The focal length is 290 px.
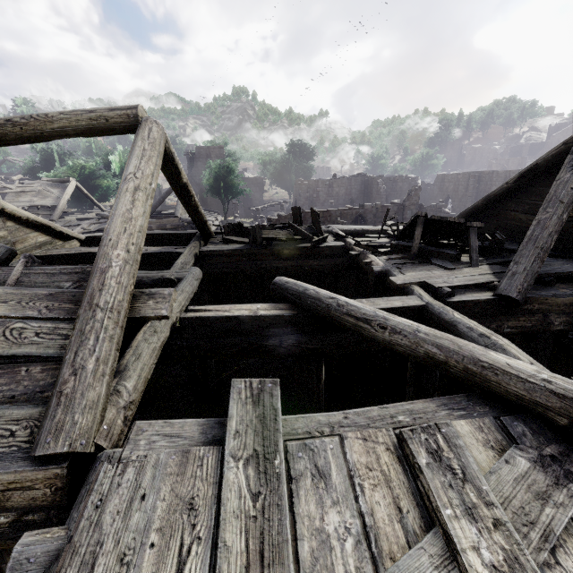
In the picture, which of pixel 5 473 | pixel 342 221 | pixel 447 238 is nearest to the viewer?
pixel 5 473

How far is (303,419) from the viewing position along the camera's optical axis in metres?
2.80

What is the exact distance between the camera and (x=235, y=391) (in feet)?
9.05

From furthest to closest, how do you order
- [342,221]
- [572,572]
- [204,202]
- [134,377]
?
[204,202], [342,221], [134,377], [572,572]

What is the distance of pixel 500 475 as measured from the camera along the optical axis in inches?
88.2

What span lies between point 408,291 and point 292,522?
4.57 metres

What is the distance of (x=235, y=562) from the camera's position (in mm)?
1789

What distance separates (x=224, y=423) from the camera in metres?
2.72

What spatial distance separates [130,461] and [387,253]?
698 cm

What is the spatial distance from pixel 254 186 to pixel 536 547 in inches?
1891

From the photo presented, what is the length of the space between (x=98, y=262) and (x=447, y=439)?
395cm

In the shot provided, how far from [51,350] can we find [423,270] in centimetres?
642

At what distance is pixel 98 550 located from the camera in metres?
1.89

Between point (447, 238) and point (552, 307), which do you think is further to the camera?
point (447, 238)

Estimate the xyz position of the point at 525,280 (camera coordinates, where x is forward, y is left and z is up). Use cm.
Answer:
(500, -418, 10)

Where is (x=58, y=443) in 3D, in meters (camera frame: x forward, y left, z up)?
(2.30, 1.83, -1.26)

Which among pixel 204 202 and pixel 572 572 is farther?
pixel 204 202

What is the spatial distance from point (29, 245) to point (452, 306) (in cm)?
1064

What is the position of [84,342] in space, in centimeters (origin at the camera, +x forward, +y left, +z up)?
(277, 195, -54)

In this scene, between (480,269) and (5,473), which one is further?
(480,269)

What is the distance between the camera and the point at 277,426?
2.51m

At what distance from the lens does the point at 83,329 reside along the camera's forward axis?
283 centimetres

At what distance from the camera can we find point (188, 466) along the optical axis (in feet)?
7.54
